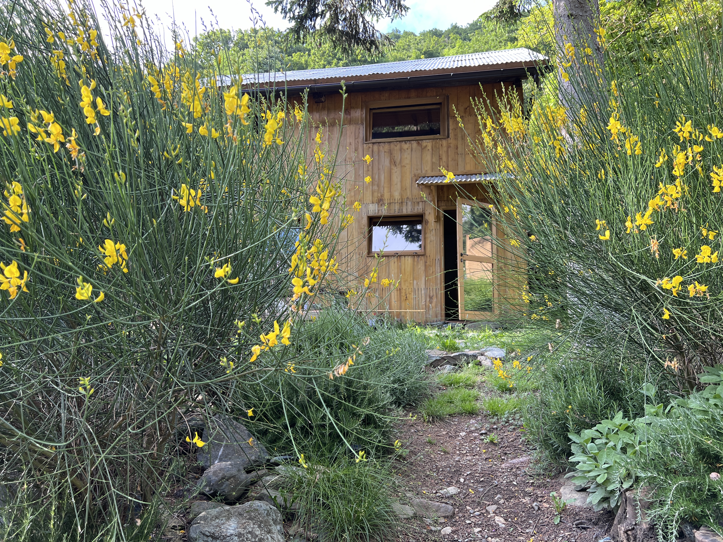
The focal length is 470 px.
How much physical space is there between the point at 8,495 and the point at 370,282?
5.66 feet

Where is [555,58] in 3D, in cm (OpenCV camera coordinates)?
(132, -145, 323)

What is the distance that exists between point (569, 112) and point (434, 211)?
18.4 feet

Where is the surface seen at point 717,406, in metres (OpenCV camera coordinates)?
(1.56, 0.59, 2.07)

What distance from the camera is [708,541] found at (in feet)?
5.93

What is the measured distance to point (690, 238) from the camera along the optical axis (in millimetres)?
2209

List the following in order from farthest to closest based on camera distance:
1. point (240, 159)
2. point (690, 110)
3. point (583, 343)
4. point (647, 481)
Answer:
point (583, 343) > point (690, 110) > point (647, 481) > point (240, 159)

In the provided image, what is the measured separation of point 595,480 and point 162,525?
7.03 feet

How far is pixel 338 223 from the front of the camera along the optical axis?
3.49 m

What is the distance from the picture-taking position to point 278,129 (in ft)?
7.19

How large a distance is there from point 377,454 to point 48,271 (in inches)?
90.9

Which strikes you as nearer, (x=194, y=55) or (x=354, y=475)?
(x=194, y=55)

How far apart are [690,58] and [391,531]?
2.97m

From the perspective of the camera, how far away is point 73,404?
183 centimetres

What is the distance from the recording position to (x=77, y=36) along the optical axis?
182 cm

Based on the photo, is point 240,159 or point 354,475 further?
point 354,475

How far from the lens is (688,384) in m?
2.63

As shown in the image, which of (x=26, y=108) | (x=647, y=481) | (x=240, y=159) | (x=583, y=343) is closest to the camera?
(x=26, y=108)

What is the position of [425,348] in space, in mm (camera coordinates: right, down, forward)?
(666, 805, 4906)

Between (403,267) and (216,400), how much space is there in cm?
672

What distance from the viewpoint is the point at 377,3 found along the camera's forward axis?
31.3 feet

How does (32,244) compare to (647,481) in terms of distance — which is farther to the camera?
(647,481)

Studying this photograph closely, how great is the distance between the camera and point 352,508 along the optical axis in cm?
238
